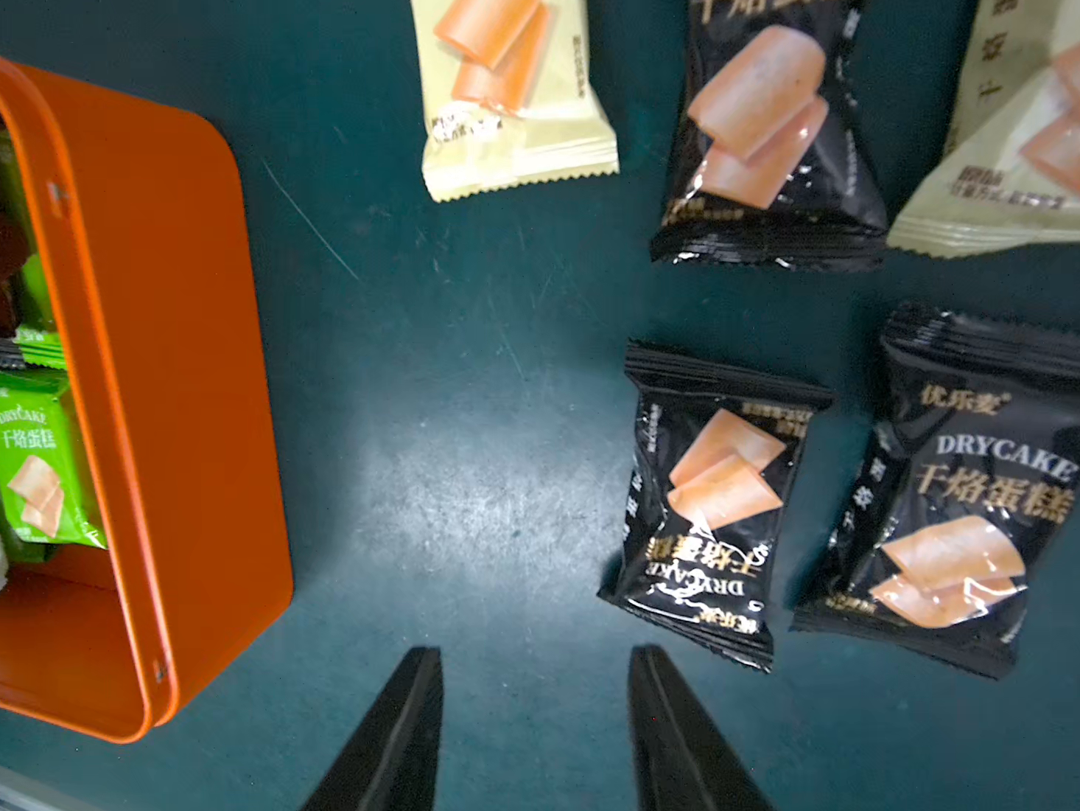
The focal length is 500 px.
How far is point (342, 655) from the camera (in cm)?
20.7
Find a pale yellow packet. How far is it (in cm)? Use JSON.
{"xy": [515, 119], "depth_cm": 13.0}
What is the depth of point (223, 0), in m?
0.157
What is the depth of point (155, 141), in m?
0.139
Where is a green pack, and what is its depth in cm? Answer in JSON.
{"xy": [29, 411], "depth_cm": 17.9}
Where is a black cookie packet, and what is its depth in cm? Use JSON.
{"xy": [775, 198], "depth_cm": 11.3}
